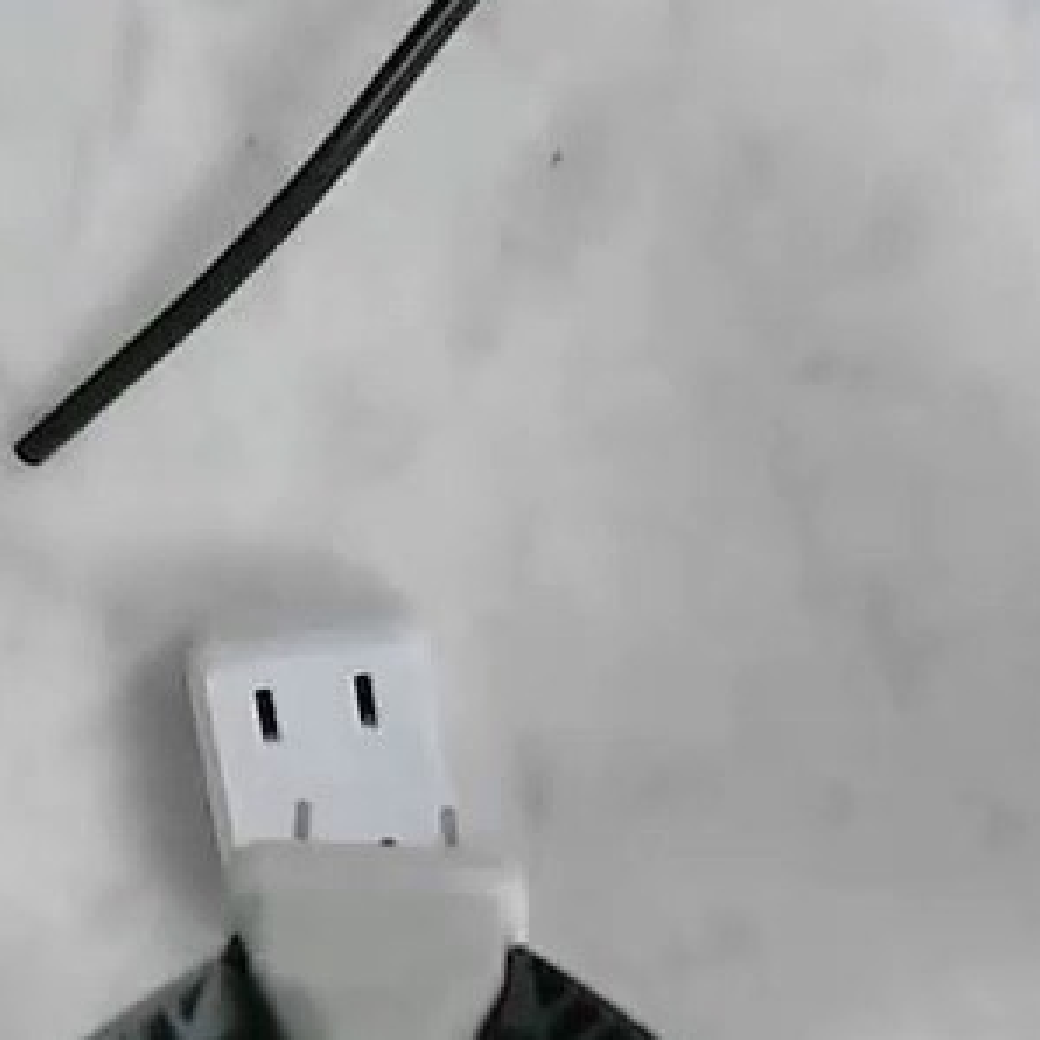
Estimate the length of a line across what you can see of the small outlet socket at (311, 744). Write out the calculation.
Physical span ≈ 3.2 cm
Opposite edges: (201, 758), (438, 729)
Span in the image = √((438 - 201)² + (758 - 729)²) = 239 px
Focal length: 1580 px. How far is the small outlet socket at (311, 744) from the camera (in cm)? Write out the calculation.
Distance from the camera = focal length × physical span / span in the image = 1580 × 3.2 / 239 = 21.2 cm
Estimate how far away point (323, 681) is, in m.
0.213
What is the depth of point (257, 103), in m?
0.203
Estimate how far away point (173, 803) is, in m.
0.220
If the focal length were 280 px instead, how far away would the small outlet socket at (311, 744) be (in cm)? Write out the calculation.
Distance from the camera = focal length × physical span / span in the image = 280 × 3.2 / 239 = 3.7 cm
